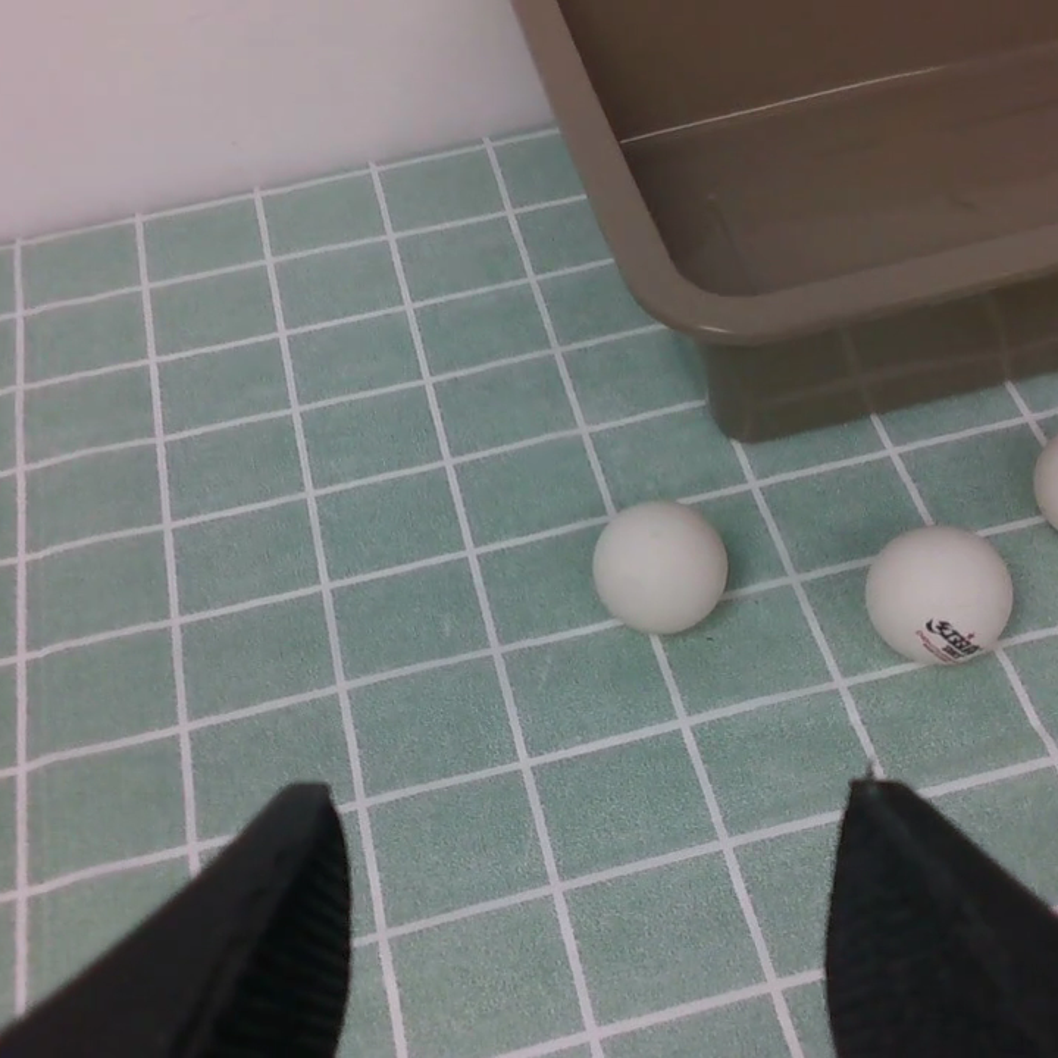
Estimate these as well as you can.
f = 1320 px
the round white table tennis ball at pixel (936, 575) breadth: 3.9cm
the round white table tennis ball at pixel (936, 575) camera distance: 36.9cm
